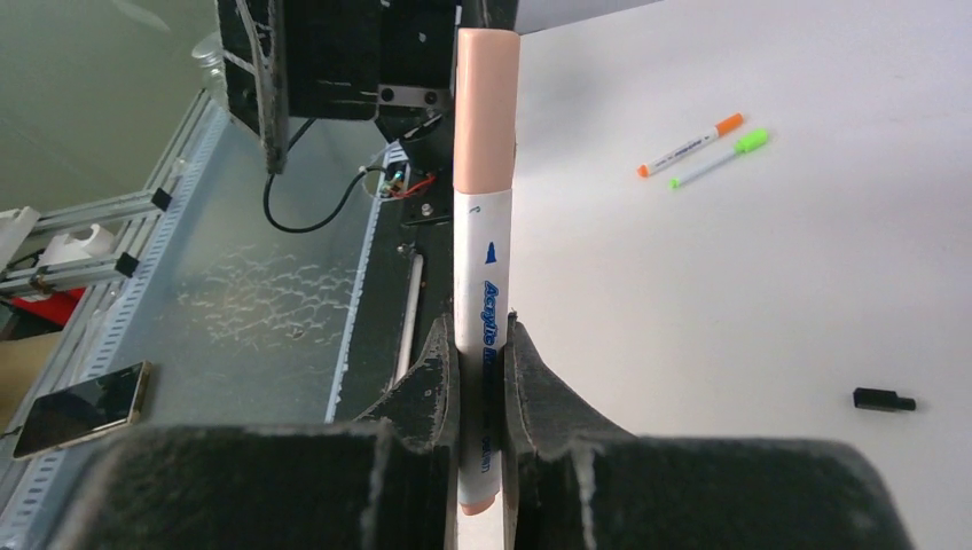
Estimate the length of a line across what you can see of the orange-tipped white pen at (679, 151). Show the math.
True size ≈ 12.3 cm
Endpoints: (640, 174), (742, 117)
Size in the image = √((742 - 640)² + (174 - 117)²) = 117 px
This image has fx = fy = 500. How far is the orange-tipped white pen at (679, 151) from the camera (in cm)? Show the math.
Depth = focal length · true size / size in the image = 500 · 12.3 / 117 = 52.6 cm
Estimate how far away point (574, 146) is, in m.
0.575
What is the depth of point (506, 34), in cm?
9.8
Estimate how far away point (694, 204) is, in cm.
48.4
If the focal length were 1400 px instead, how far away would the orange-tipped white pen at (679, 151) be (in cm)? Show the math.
Depth = focal length · true size / size in the image = 1400 · 12.3 / 117 = 147.2 cm
